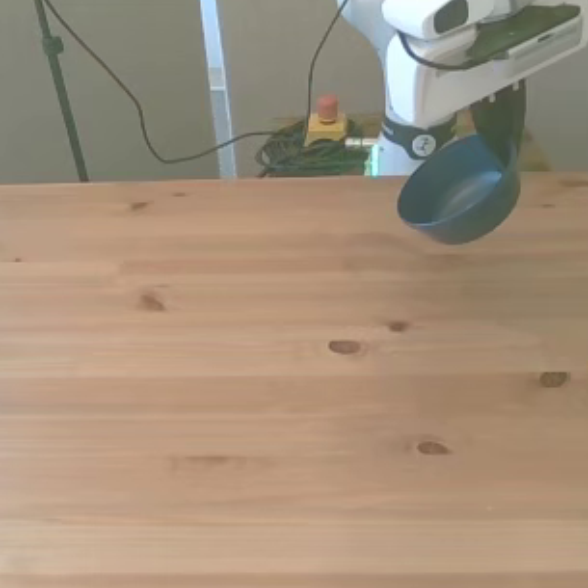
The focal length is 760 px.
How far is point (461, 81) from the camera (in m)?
0.647
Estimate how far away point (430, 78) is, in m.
0.631
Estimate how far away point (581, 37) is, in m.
0.685
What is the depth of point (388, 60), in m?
0.643
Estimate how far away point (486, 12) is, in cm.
60.0
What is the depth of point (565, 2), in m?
0.662
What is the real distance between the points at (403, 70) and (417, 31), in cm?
3.8
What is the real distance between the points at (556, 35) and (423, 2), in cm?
14.4
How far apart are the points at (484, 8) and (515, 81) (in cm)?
10.7
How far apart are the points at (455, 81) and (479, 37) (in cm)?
4.0
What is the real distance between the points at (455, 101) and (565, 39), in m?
0.121
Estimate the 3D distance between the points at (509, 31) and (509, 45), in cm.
1.1
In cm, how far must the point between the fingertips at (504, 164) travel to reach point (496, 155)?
2.3
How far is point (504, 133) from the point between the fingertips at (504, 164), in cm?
4.4
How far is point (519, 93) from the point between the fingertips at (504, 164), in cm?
7.8
